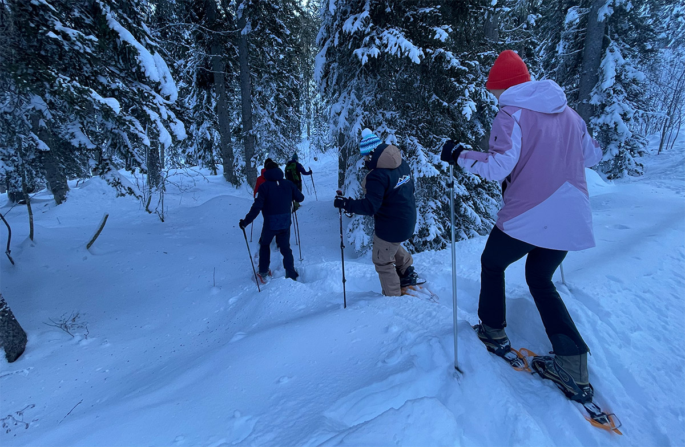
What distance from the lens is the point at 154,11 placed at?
28.6ft

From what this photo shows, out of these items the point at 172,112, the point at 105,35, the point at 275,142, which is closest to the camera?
the point at 105,35

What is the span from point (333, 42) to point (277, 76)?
688 cm

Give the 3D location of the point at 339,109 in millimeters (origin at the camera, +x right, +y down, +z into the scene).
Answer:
(-69, -2520, 6832)

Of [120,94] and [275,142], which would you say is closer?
[120,94]

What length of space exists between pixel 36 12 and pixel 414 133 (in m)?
5.88

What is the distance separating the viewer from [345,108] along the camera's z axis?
259 inches

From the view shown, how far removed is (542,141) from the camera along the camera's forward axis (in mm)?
2051

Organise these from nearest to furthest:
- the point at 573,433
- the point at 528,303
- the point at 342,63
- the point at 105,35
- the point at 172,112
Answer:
the point at 573,433 → the point at 528,303 → the point at 105,35 → the point at 172,112 → the point at 342,63

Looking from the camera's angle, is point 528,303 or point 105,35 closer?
point 528,303

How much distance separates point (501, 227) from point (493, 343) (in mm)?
994

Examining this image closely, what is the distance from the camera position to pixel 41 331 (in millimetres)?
4113

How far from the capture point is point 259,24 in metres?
10.6

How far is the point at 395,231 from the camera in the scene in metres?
3.63

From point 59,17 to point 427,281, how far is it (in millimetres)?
5830

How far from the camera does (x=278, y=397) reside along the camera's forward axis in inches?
90.7

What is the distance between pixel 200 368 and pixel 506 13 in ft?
33.2

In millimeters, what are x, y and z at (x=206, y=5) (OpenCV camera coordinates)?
(-4806, -7688, 10898)

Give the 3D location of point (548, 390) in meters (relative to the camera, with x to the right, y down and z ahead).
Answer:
(1.47, 1.20, 2.21)

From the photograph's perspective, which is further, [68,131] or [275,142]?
[275,142]

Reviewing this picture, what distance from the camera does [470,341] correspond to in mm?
2494

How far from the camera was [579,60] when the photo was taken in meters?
13.9

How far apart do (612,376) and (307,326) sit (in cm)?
253
